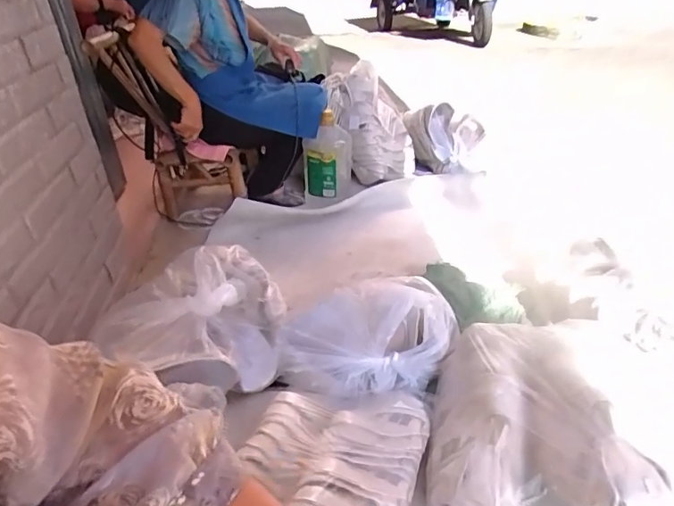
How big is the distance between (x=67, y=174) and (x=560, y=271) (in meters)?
1.134

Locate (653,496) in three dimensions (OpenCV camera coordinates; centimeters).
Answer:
(43.1, 33.2, 66.9)

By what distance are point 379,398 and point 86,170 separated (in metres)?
0.853

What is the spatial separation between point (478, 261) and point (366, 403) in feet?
2.987

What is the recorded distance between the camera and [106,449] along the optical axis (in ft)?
0.830

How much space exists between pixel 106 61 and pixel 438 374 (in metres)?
1.316

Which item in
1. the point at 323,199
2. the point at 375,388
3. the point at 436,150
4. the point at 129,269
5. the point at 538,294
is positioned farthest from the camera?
the point at 436,150

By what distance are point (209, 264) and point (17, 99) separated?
486 mm

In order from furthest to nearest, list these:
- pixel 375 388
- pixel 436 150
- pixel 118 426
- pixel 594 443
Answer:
pixel 436 150
pixel 375 388
pixel 594 443
pixel 118 426

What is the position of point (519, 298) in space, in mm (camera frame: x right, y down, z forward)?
(446, 112, 1212)

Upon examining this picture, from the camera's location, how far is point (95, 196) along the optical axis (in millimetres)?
1205

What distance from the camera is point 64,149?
3.553 ft

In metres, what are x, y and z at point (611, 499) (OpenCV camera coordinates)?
(0.373, 0.335, 0.667)

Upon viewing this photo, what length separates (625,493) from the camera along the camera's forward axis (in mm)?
665

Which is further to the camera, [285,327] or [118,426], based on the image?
[285,327]

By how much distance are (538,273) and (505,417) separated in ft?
1.704

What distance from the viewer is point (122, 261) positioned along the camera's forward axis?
4.941 ft

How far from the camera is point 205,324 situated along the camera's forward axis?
843mm

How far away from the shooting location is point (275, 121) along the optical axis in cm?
166.2

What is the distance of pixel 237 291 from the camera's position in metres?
0.910

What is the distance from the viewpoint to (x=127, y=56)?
63.34 inches

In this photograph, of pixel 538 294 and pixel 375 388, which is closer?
pixel 375 388
